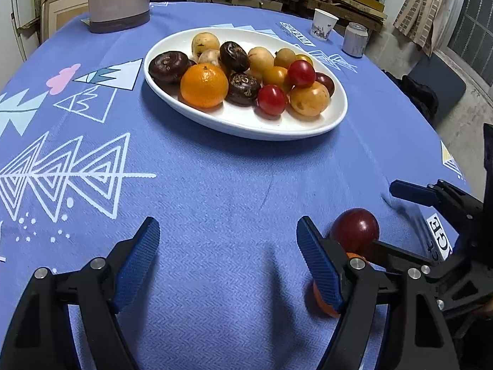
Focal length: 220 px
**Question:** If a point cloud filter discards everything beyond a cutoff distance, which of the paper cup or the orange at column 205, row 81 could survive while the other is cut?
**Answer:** the orange

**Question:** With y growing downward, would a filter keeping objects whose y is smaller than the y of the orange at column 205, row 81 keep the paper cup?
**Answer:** yes

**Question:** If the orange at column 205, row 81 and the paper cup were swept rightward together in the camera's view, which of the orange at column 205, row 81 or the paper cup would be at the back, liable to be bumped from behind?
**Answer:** the orange

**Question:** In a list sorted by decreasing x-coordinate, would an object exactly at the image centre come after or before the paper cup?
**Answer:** after

